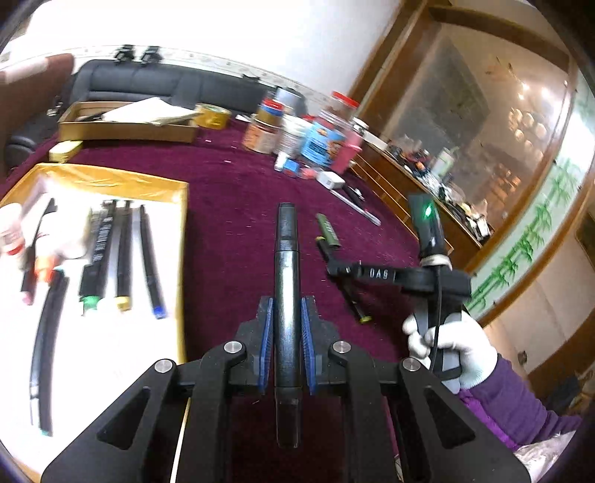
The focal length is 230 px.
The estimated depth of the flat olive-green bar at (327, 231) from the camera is 38cm.
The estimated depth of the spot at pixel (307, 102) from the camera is 169cm.
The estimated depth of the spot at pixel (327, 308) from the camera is 26cm.
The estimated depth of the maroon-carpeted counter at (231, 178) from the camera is 39cm.
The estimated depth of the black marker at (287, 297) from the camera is 11cm.
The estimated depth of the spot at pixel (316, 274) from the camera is 30cm.
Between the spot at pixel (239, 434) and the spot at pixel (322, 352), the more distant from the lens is the spot at pixel (239, 434).
